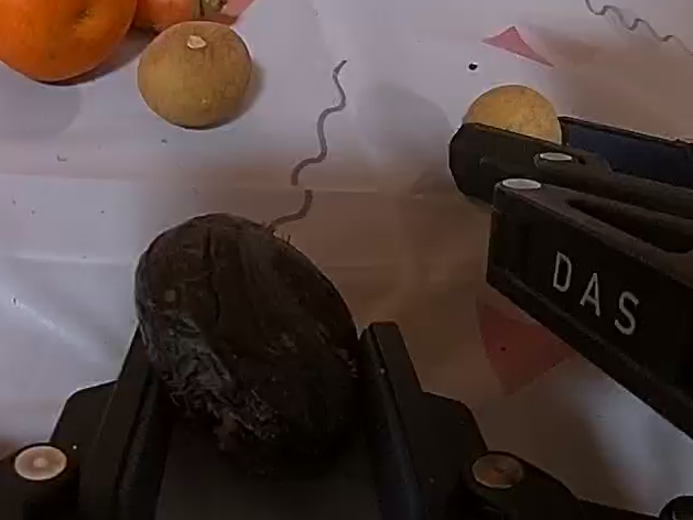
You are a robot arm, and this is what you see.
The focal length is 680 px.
From the image, the width of the dark wrinkled fruit at pixel (x=249, y=338) is estimated at 4 cm.
From the lens, the yellowish round fruit at pixel (x=519, y=110) is about 17 cm away.
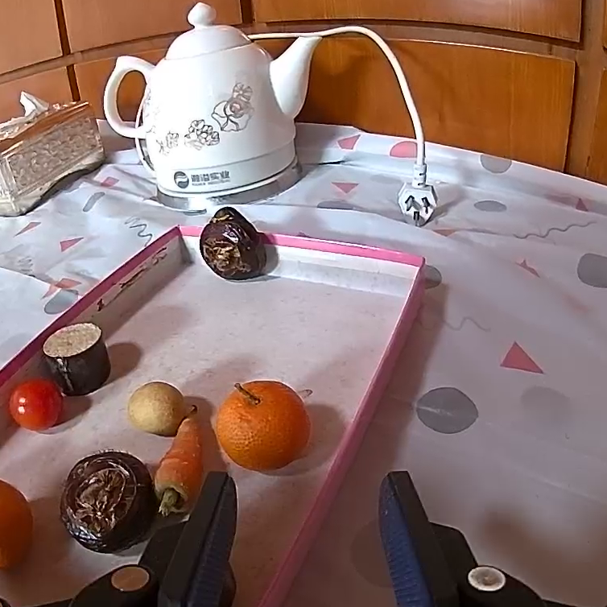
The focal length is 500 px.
From the lens, the red tomato is about 22 cm away.
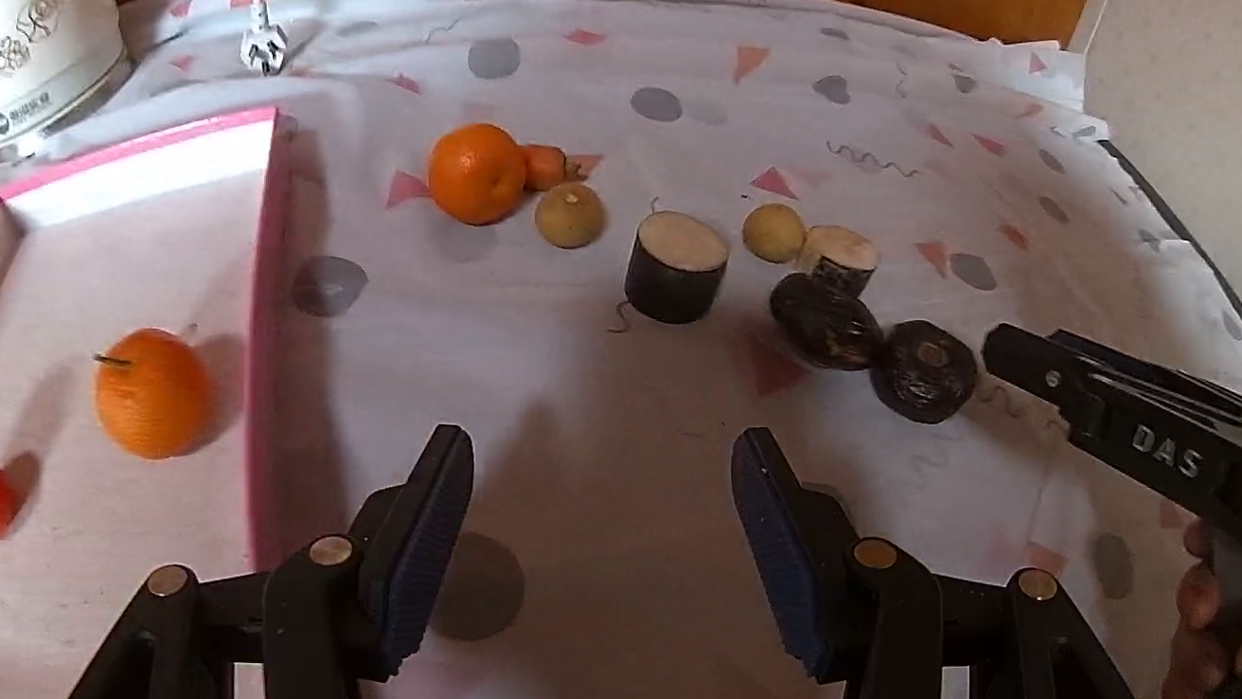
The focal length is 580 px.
From the lens, the pink-rimmed tray is about 21 cm away.
